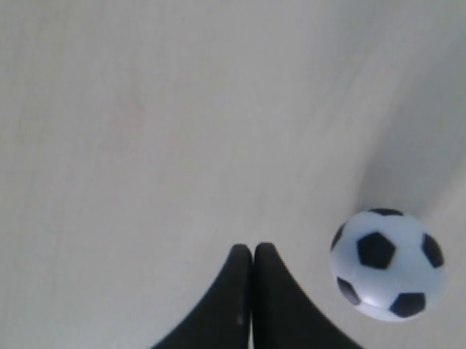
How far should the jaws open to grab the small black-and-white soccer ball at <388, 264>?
3.2cm
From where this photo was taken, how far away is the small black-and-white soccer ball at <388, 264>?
11.4cm
